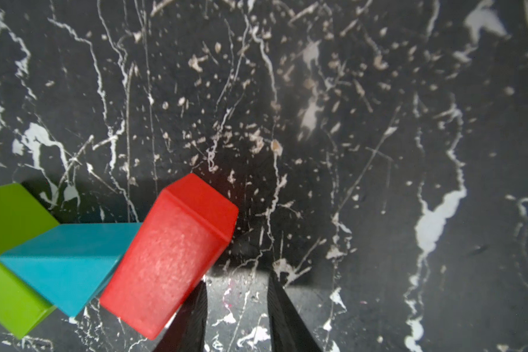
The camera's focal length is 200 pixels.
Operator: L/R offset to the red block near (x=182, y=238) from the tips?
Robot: left: 0.025 metres
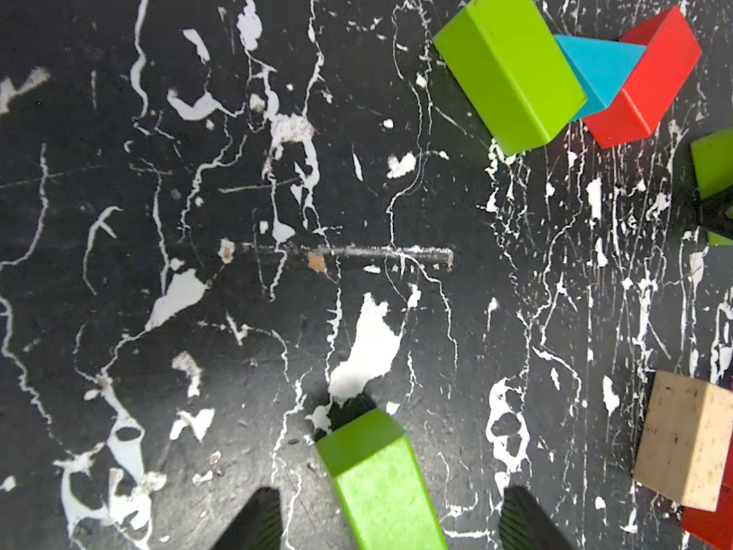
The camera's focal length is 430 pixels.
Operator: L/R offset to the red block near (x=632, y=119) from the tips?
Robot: right: 0.110 metres
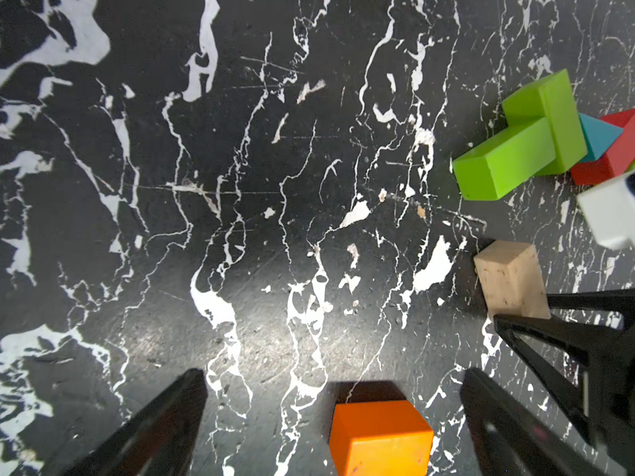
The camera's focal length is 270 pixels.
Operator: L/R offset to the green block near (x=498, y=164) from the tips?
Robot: right: 0.103 metres
